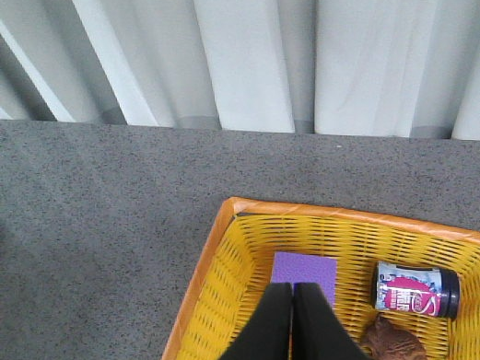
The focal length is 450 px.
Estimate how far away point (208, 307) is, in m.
0.427
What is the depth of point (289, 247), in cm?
48.9
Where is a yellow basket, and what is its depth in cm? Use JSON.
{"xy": [472, 352], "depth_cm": 41.3}
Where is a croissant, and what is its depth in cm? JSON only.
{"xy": [398, 352], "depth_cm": 41.2}
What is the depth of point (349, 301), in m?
0.470
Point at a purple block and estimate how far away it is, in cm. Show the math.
Position in the image: (293, 267)
Endpoints: (273, 273), (335, 282)
Size in pixels = √((335 - 273)² + (282 - 273)²) = 63 px
Real size ≈ 5.8 cm
Distance from the camera = focal length × real size / size in pixels = 450 × 5.8 / 63 = 41.4 cm
